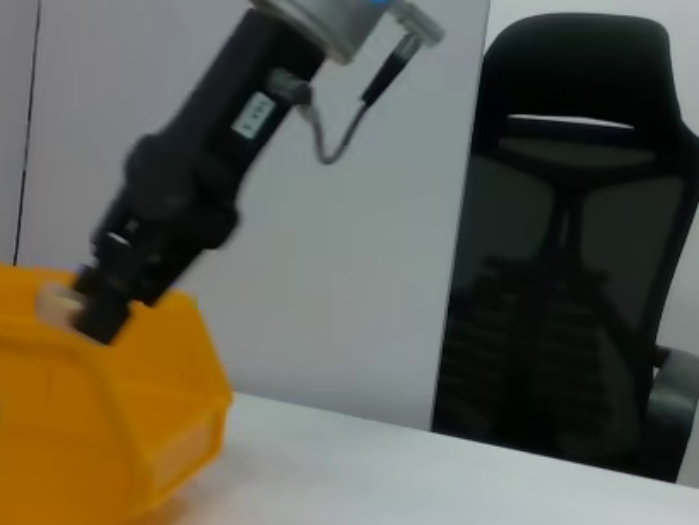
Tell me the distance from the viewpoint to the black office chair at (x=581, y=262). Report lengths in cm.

190.0 cm

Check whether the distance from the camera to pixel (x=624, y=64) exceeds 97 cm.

Yes

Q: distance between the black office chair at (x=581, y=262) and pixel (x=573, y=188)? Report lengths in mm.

137 mm

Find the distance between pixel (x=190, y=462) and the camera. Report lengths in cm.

60.3 cm

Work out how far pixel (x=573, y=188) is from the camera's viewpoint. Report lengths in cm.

192.6 cm

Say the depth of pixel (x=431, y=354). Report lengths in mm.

898 mm

